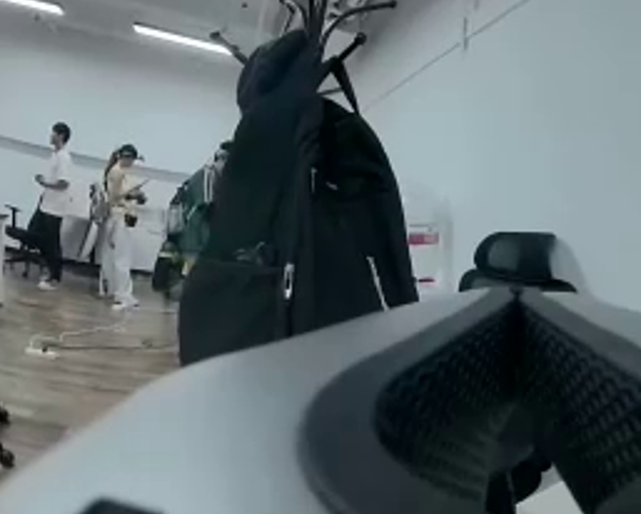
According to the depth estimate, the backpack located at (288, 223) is 21 inches from the camera.
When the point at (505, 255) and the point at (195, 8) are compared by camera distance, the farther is the point at (195, 8).
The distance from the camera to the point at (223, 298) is 20 inches.
